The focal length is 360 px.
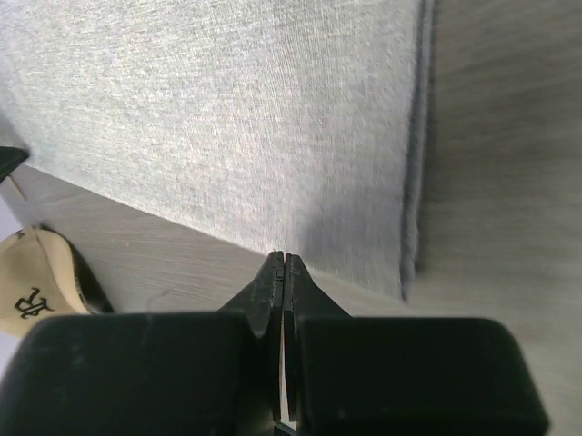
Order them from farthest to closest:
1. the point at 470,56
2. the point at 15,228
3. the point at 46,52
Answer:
the point at 15,228 → the point at 46,52 → the point at 470,56

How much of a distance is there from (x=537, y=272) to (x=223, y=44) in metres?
0.140

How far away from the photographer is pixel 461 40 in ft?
0.303

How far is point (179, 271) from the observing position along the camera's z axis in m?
0.288

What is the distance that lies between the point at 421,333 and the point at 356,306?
0.457ft

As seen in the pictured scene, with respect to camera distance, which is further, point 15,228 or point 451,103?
point 15,228

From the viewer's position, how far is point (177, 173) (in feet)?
0.699

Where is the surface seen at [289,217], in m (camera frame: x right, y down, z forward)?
(-0.001, 0.000, 0.168)

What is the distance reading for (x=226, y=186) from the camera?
0.624 ft

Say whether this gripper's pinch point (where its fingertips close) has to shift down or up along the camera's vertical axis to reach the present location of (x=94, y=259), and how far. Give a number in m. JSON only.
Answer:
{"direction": "down", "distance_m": 0.035}

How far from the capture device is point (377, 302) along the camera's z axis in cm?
15.7

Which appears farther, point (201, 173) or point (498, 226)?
point (201, 173)

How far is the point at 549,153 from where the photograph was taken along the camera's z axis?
0.301 feet

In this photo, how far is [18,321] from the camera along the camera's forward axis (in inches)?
20.09

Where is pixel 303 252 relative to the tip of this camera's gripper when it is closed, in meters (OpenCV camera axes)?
(0.008, -0.001, 0.022)

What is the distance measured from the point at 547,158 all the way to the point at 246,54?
108 millimetres

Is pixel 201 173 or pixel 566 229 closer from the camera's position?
pixel 566 229

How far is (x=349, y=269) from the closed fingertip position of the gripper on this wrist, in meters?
0.029

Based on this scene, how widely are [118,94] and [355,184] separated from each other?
0.163m

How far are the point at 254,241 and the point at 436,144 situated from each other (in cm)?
11.6

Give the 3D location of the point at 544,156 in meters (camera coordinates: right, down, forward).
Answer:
(0.066, -0.016, 0.093)

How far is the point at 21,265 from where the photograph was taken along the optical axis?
20.01 inches

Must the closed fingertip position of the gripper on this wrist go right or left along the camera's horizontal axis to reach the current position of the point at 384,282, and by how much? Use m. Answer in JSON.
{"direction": "right", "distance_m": 0.040}

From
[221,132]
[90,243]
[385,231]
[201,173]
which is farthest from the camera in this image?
[90,243]

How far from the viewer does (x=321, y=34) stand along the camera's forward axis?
4.56 inches

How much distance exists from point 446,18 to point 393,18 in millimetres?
15

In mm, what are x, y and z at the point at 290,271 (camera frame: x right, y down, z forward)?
(-1, 18, 117)
